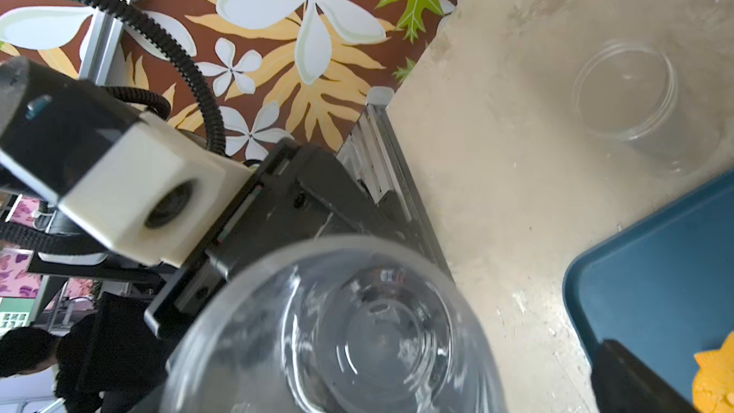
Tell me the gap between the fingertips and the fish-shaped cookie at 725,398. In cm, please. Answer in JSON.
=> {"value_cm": 26.6}
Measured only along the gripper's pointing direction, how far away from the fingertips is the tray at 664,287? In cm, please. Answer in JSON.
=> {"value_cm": 15.1}
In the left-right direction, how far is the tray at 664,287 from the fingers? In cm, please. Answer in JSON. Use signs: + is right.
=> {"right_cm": 19.6}
